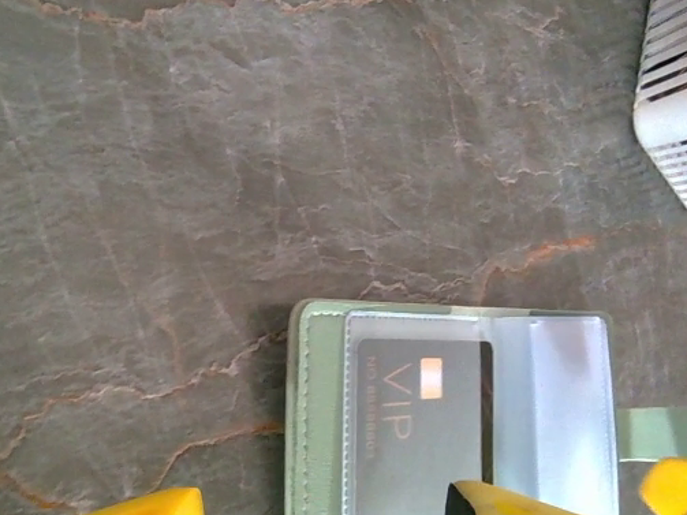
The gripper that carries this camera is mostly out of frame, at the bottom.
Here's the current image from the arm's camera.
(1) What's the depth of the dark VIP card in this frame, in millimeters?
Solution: Depth: 142 millimeters.
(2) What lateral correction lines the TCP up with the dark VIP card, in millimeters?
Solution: 26 millimeters to the right or so.
